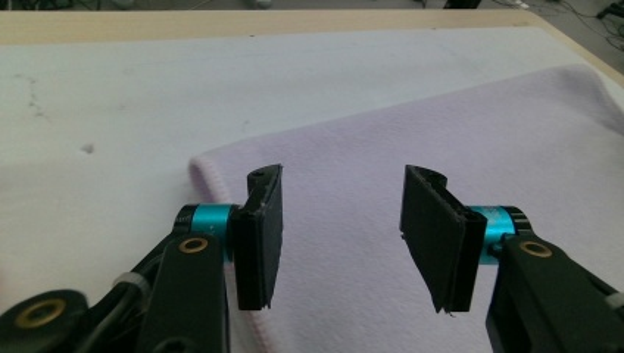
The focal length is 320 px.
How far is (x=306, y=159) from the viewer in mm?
188

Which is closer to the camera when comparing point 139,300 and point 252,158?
point 139,300

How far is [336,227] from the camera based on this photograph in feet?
0.55

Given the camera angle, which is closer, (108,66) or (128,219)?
(128,219)

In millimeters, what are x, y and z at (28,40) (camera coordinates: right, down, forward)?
(-183, -88, 204)

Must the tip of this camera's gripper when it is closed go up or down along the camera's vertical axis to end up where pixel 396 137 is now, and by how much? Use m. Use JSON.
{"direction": "up", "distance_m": 0.034}

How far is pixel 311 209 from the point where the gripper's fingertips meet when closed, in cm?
6.0

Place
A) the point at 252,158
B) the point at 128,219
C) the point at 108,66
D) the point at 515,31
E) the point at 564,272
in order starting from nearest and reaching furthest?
the point at 564,272 < the point at 128,219 < the point at 252,158 < the point at 108,66 < the point at 515,31

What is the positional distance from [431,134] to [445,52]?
13.5 cm

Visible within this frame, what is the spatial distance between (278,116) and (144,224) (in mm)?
103

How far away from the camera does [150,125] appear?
0.18 meters

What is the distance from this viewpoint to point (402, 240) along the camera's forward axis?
0.17m

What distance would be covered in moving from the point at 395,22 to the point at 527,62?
0.15 meters

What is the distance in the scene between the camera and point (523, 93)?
28.4 centimetres

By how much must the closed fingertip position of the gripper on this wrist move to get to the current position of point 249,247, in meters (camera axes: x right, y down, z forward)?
(-0.024, 0.009, -0.040)

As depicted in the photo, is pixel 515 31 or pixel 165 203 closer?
pixel 165 203

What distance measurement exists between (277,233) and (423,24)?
0.34 m

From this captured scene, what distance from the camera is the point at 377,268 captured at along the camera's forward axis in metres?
0.16

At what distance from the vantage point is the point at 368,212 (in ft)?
0.59

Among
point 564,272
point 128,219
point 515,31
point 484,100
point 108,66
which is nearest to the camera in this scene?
point 564,272

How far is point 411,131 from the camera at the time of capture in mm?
222

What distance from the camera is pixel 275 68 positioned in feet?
0.78

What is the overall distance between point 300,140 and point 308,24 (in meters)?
0.16

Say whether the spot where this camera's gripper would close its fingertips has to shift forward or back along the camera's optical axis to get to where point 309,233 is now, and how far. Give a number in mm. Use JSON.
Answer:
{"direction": "forward", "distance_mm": 49}

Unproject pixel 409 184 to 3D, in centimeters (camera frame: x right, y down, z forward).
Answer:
(3.0, 0.3, 9.9)

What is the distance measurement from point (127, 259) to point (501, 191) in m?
0.22

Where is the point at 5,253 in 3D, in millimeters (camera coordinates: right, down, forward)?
(-122, 31, 127)
